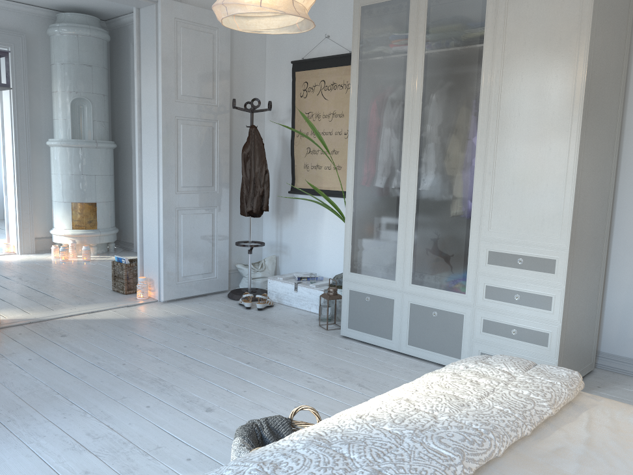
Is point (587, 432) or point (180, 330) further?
point (180, 330)

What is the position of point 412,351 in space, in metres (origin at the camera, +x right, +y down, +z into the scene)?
(0.59, 0.69, 3.50)

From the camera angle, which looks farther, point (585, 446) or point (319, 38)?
point (319, 38)

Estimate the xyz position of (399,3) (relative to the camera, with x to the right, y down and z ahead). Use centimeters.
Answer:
(97, -272, 680)

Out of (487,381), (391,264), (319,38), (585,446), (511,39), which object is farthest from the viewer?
(391,264)

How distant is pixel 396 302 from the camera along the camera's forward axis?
3.56 m

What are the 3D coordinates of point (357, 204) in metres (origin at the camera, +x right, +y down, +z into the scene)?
(0.45, -0.36, 6.31)

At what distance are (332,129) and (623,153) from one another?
2.19 meters

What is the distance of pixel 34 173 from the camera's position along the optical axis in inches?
267

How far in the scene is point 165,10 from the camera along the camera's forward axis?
173 inches

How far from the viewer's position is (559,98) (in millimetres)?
2829

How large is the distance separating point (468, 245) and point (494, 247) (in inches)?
115

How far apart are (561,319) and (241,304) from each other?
2.56m

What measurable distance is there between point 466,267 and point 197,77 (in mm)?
3214

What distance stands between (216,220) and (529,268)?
2.79 m

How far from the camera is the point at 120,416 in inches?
101

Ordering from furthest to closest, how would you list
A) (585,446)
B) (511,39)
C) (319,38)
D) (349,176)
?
(319,38) > (349,176) > (511,39) > (585,446)

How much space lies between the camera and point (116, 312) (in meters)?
4.35

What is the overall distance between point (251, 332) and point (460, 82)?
3.76 metres

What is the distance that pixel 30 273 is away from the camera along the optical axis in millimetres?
5650

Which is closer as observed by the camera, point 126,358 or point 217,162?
point 126,358

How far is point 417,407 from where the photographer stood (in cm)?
132

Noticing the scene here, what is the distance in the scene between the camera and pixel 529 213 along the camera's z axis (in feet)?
9.73
